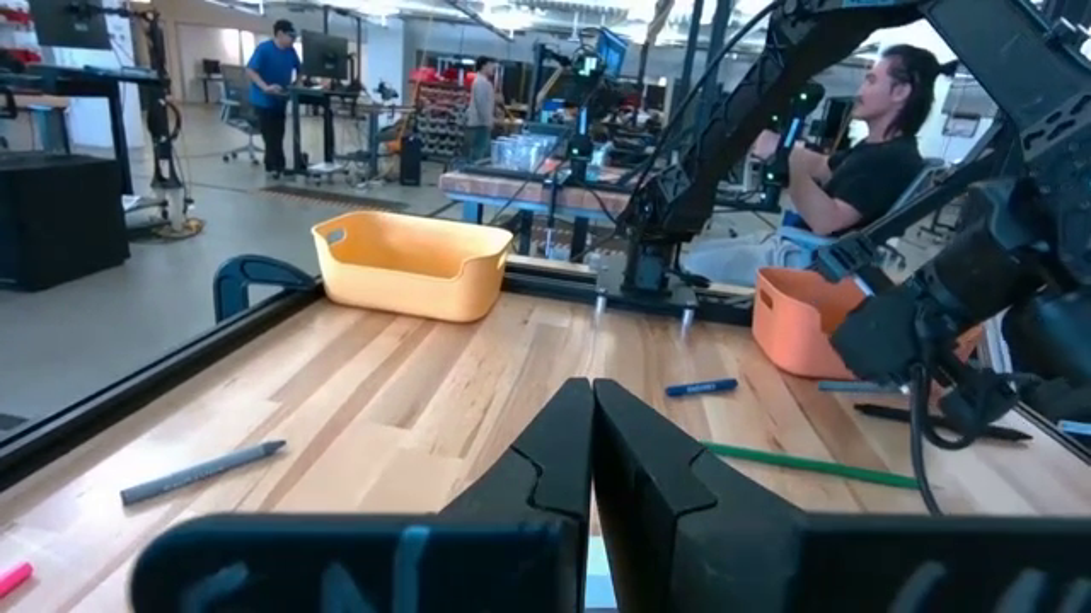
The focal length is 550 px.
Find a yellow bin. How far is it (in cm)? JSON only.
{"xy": [427, 256], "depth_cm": 68.4}
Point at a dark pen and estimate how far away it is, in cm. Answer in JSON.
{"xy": [1010, 433], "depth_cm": 47.8}
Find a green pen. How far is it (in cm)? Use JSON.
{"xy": [786, 460], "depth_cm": 40.4}
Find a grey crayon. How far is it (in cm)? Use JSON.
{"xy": [259, 452], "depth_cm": 34.6}
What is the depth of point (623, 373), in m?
0.519
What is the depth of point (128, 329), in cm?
235.0
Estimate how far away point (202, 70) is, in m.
4.256
